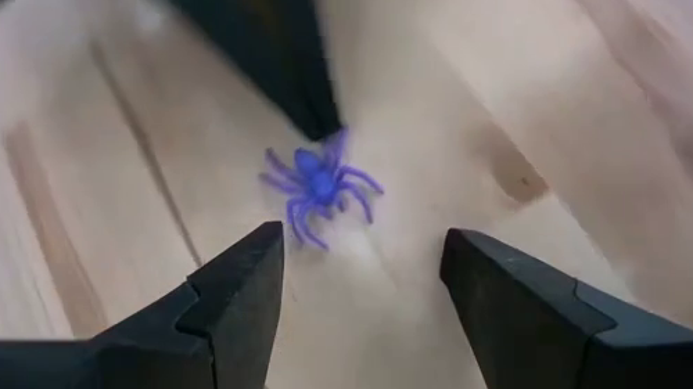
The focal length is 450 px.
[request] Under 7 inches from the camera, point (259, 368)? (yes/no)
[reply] Yes
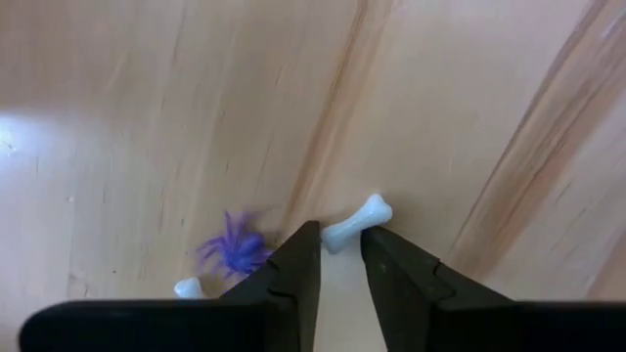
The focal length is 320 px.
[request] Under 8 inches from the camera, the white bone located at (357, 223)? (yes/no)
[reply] Yes
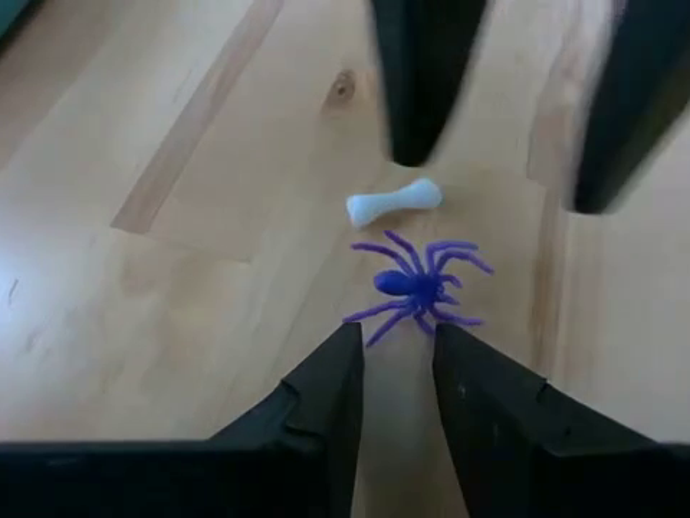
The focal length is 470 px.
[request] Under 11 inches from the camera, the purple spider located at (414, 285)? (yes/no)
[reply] Yes
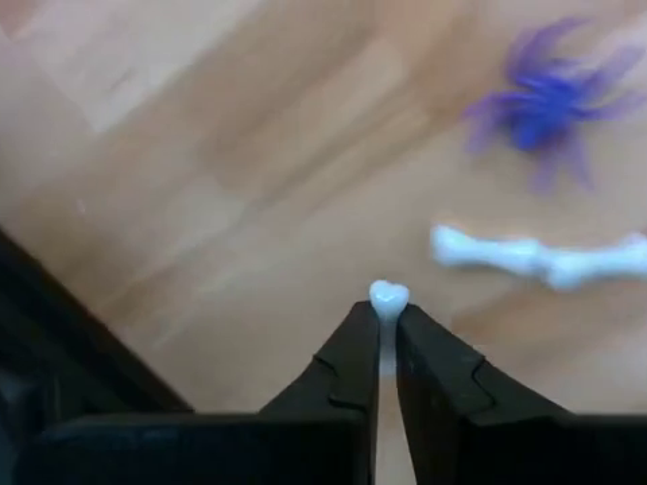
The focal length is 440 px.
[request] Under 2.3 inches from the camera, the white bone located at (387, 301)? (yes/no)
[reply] No
